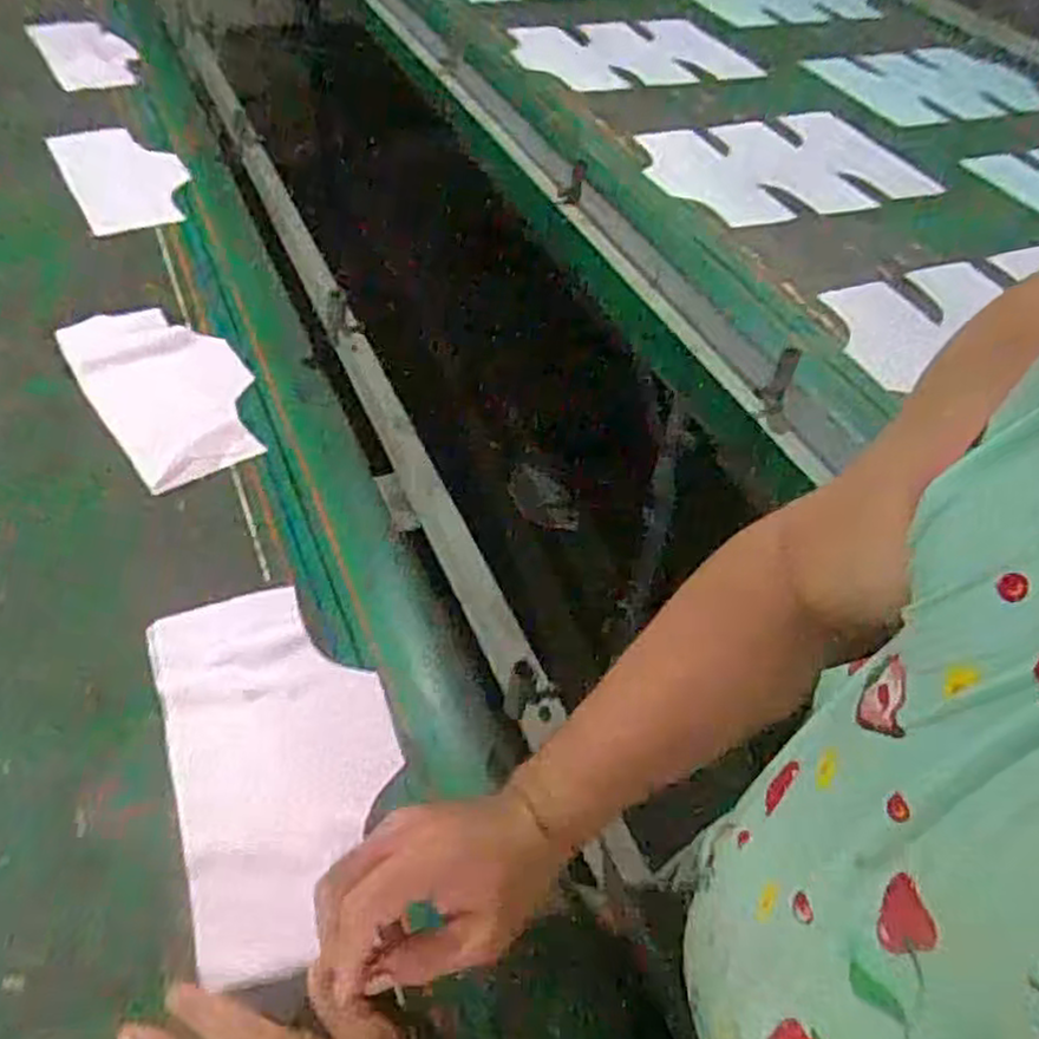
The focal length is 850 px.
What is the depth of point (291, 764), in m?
0.606
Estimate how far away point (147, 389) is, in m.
0.868
